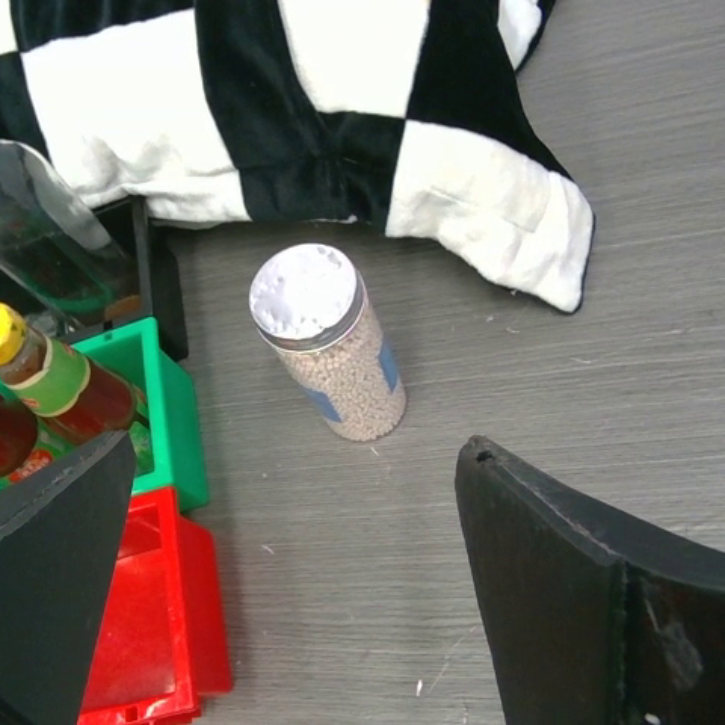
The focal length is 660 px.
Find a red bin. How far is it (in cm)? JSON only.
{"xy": [174, 574], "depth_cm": 35.7}
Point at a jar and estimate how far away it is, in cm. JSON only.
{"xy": [316, 320], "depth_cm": 31.5}
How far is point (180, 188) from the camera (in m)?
0.46
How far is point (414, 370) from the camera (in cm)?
45.2
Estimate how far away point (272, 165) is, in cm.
42.6
